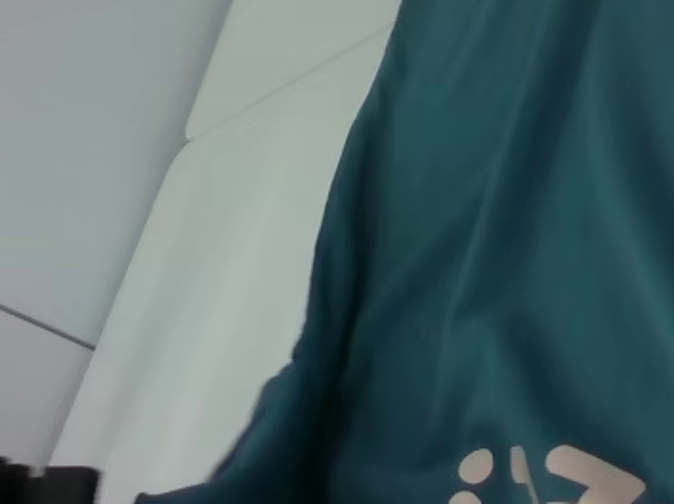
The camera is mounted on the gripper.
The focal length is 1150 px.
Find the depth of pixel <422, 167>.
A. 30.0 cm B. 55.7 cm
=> B
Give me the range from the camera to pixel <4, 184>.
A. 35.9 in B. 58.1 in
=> A
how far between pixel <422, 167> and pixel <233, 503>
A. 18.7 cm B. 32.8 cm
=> A
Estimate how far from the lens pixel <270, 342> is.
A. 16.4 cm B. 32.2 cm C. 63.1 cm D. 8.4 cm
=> C
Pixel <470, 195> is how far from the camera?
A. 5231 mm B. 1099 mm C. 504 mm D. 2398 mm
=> C
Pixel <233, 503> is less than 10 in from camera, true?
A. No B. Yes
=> A
